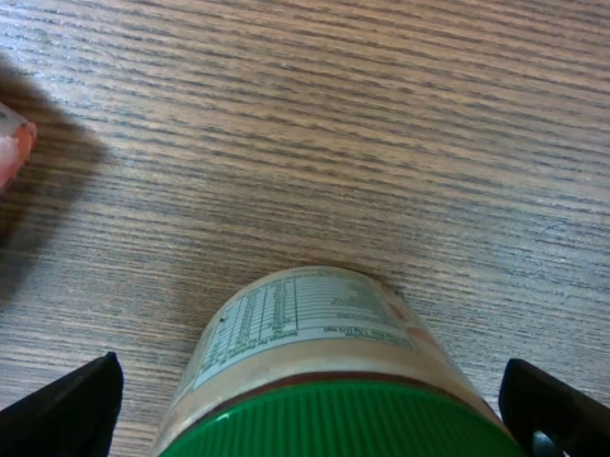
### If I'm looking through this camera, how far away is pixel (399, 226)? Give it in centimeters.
About 11.6 cm.

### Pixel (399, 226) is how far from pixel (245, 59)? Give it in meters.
About 0.061 m.

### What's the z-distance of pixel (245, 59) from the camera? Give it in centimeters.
About 10.6 cm.

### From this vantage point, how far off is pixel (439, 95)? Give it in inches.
About 4.3 in.

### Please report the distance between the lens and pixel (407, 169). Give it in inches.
About 4.4 in.

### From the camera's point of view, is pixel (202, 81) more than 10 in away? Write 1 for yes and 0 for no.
0

